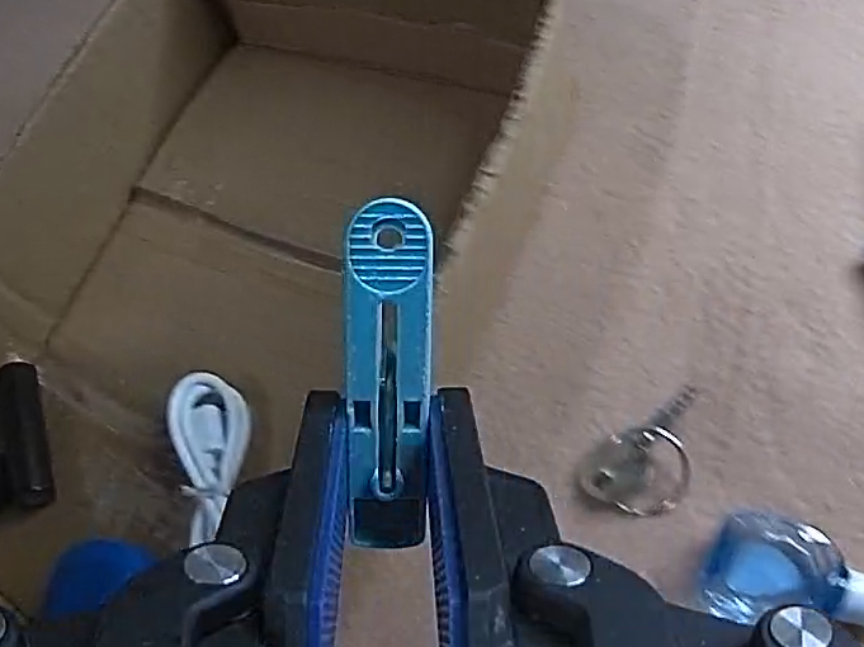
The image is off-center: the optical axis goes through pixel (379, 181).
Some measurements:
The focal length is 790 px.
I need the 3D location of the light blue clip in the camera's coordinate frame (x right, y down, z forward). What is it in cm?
(0.1, 0.5, 11.3)
